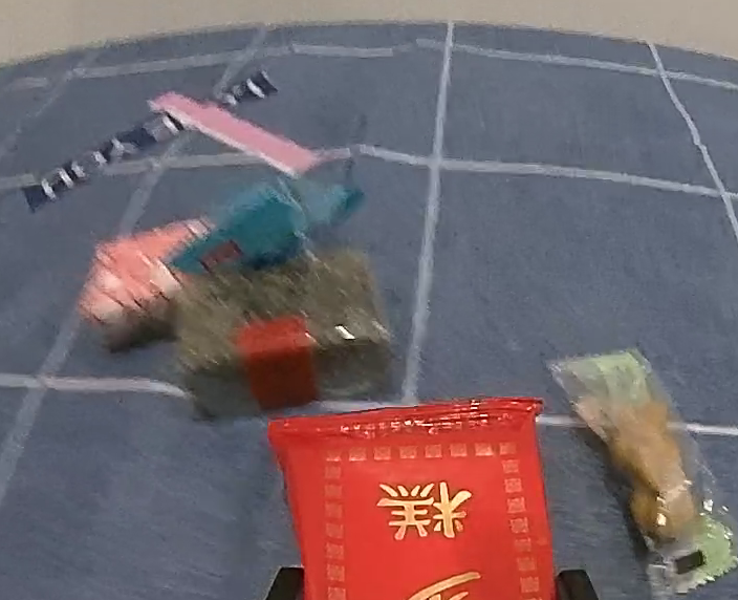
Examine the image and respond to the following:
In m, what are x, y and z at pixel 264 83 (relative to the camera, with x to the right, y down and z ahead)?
(-0.058, -0.121, 0.341)

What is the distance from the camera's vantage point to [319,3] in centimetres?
39.7

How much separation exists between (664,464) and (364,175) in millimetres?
168

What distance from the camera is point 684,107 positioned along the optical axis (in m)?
0.31

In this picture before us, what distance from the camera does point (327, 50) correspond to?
36.6cm

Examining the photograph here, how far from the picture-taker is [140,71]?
37.8cm

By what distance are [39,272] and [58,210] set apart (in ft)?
0.14

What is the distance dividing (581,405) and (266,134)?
0.643 feet

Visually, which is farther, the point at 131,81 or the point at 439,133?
the point at 131,81

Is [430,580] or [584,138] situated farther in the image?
[584,138]

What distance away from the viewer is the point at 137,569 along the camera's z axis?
151mm

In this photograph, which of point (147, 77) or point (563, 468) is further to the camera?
point (147, 77)

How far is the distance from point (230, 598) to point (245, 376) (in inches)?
2.33

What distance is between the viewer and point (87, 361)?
206 mm

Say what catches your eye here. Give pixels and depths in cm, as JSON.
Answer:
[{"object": "teal packet", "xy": [268, 223], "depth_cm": 18.2}, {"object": "pink sweet", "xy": [132, 276], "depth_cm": 19.7}, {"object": "red label", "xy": [284, 344], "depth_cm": 16.9}]

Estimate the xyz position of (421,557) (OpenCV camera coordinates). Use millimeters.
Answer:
(9, 46, 109)

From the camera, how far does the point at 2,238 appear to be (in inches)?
10.50

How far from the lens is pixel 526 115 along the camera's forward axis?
0.30 metres
